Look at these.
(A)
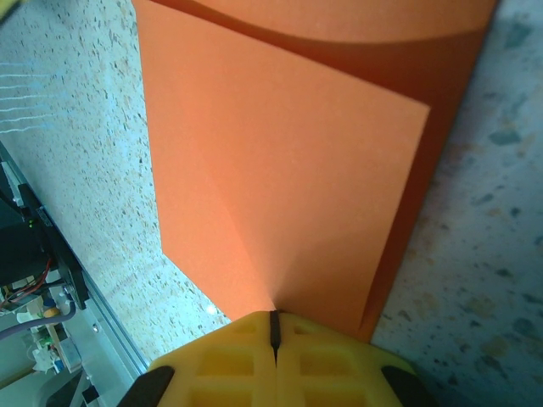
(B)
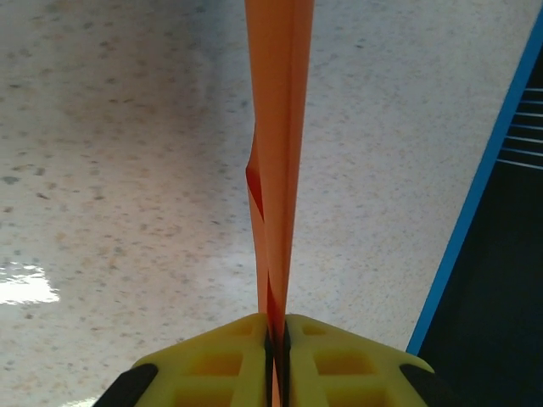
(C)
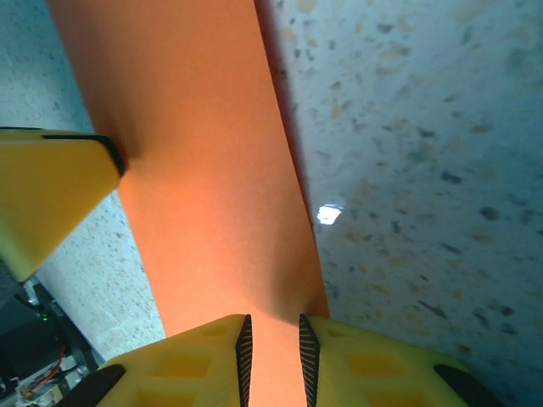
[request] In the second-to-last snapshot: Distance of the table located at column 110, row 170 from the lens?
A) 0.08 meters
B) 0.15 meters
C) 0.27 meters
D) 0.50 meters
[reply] B) 0.15 meters
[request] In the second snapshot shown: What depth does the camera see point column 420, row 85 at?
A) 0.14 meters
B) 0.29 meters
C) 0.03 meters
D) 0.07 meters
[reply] B) 0.29 meters
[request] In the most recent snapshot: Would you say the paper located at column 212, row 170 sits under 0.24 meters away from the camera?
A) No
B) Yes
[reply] B) Yes
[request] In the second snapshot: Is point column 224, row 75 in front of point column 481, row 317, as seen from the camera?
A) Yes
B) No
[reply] A) Yes
